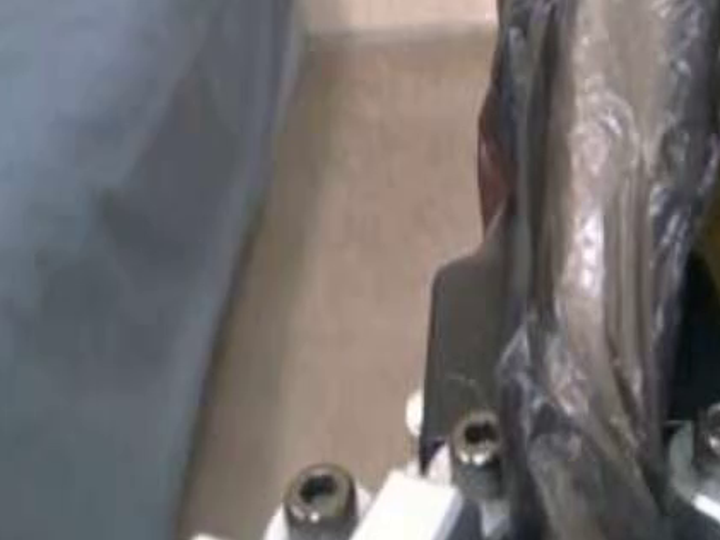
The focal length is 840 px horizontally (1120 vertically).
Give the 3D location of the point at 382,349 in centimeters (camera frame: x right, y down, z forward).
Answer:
(2.4, 5.5, 79.0)

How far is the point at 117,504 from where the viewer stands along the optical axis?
0.512m

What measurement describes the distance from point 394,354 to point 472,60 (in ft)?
1.253

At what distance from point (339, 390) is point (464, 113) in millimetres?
334

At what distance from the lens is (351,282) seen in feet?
2.796

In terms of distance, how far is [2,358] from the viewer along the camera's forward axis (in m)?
0.451

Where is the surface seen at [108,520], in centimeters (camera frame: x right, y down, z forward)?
(-13.9, 10.5, 50.4)

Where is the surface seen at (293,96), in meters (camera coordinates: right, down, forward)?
(-0.079, -0.164, 1.066)

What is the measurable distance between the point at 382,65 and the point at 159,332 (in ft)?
1.860

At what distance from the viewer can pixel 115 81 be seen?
0.574m

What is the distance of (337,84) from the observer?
1.067m

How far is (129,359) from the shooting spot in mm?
536

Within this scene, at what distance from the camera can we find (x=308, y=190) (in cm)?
95.3

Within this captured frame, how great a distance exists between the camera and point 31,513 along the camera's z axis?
44.9 centimetres

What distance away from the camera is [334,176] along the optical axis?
3.139ft

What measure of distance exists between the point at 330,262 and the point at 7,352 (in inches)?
17.70
